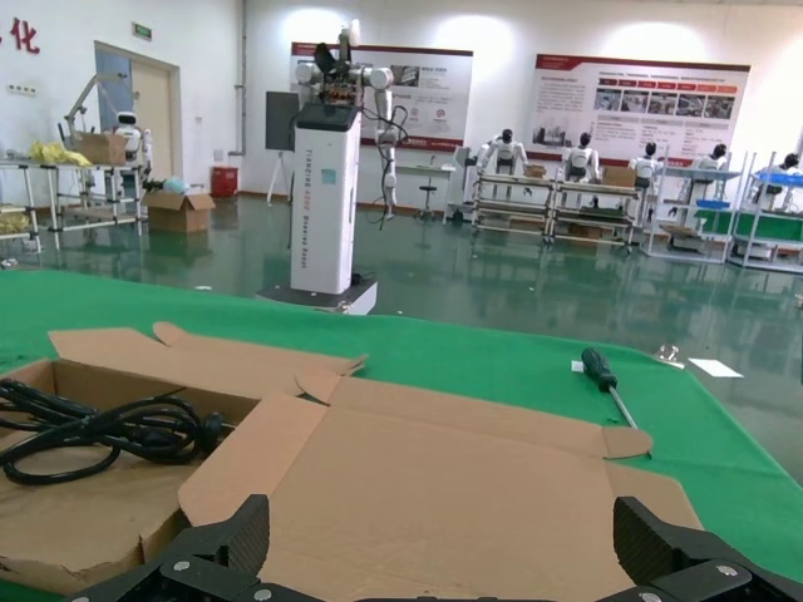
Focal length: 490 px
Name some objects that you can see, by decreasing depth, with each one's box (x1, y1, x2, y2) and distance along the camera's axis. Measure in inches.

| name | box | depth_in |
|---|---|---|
| red box | [211, 167, 238, 198] | 268.3 |
| metal cart | [472, 174, 555, 243] | 257.2 |
| wall poster | [290, 43, 473, 152] | 256.4 |
| humanoid robot | [478, 128, 527, 201] | 247.2 |
| humanoid robot | [558, 133, 600, 182] | 245.2 |
| metal cart | [642, 166, 744, 265] | 243.6 |
| wall poster | [526, 54, 750, 166] | 241.1 |
| humanoid robot | [670, 143, 729, 230] | 238.2 |
| humanoid robot | [629, 142, 660, 223] | 237.9 |
| green exit sign | [132, 23, 152, 41] | 215.6 |
| humanoid robot | [750, 153, 802, 212] | 207.8 |
| metal cart | [728, 153, 803, 273] | 206.0 |
| humanoid robot | [113, 112, 153, 196] | 195.1 |
| metal cart | [0, 161, 41, 253] | 156.7 |
| white mobile robot | [262, 21, 407, 314] | 101.2 |
| screwdriver | [581, 347, 639, 430] | 25.6 |
| black coiled cable | [0, 379, 225, 485] | 16.5 |
| open cardboard box | [29, 324, 699, 601] | 13.2 |
| open cardboard box | [0, 329, 361, 593] | 13.0 |

